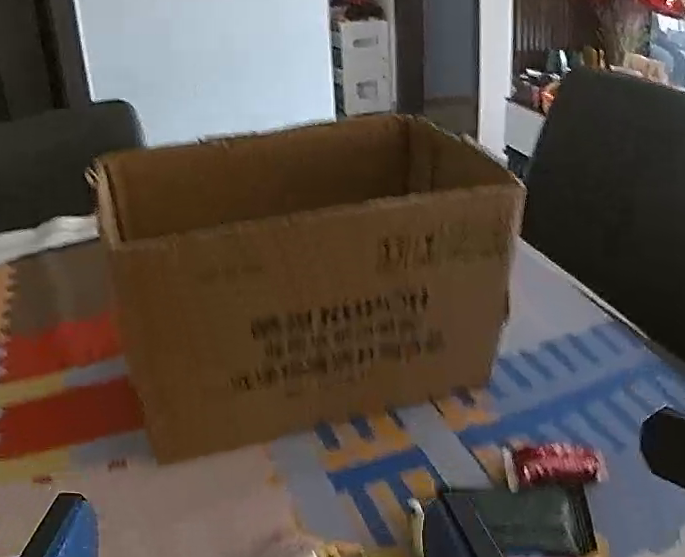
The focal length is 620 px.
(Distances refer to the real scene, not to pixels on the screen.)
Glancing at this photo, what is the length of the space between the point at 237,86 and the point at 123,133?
709 mm

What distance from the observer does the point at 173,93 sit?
4.572 ft

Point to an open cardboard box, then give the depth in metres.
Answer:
[308, 287], 0.320 metres

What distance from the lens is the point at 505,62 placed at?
2.57 meters

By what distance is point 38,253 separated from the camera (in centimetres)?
61.7

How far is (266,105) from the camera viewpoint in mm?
1500

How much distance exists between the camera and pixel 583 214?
2.843ft

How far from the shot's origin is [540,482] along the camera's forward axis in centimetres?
32.6

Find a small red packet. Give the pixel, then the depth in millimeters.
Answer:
(553,464), 328 millimeters

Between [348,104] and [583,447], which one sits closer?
[583,447]

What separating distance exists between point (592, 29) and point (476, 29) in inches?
21.92

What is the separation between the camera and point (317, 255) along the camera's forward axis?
31.1 centimetres

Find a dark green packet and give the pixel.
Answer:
(533, 522)

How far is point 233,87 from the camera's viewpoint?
4.747 feet

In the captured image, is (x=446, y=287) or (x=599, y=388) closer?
(x=446, y=287)

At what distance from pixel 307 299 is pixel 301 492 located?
11.2 cm

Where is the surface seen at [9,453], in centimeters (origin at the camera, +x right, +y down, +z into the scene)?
(-22.1, 11.5, 35.6)

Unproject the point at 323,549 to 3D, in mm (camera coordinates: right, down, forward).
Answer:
(-7, 128, 272)

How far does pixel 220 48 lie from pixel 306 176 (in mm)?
1088
